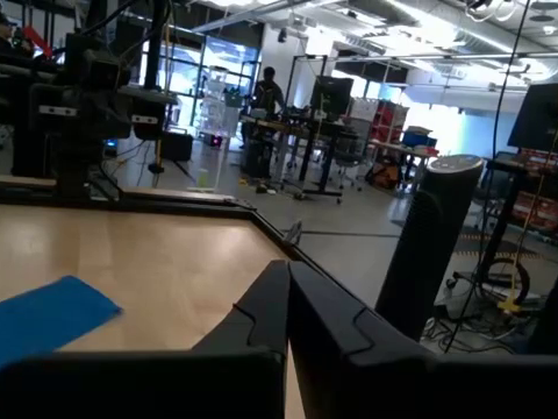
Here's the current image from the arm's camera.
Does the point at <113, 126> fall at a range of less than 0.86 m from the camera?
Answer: Yes
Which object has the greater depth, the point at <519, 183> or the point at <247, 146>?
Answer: The point at <247, 146>
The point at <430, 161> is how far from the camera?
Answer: About 1.03 m
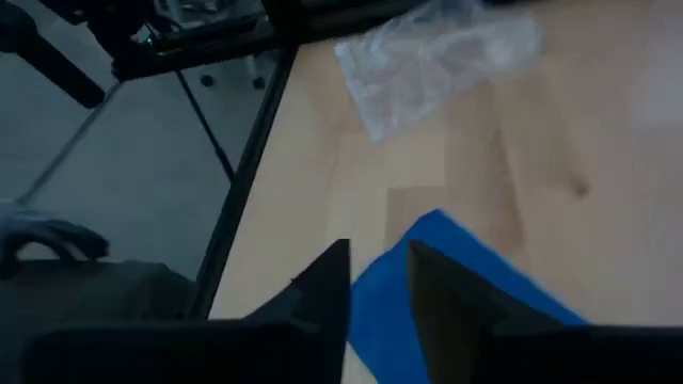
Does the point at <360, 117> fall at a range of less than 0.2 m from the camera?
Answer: No
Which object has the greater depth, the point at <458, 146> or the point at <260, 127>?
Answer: The point at <260, 127>
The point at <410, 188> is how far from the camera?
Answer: About 0.25 m
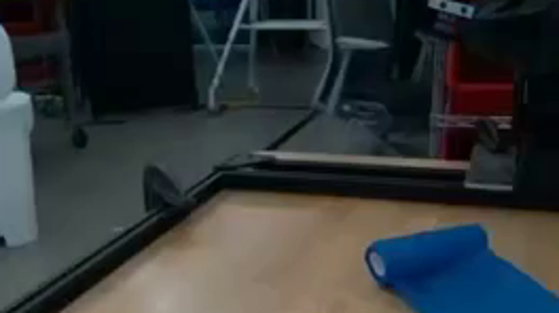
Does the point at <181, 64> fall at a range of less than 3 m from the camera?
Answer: No
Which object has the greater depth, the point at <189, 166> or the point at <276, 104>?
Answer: The point at <276, 104>
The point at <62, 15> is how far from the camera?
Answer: About 4.06 m
